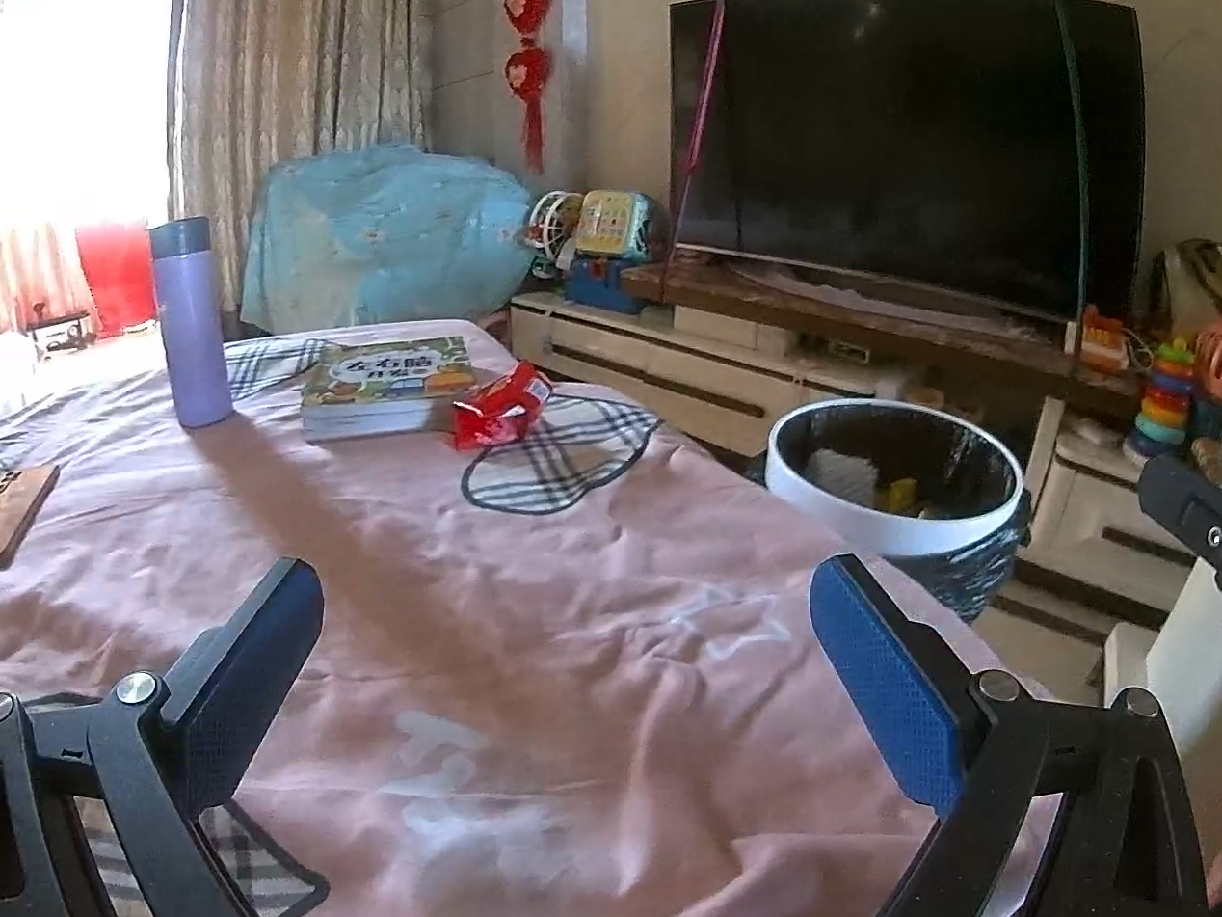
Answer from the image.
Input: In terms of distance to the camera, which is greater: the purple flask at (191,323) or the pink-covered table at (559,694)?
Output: purple flask
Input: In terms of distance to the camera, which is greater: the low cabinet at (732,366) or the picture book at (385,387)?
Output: low cabinet
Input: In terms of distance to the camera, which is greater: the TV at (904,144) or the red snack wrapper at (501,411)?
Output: TV
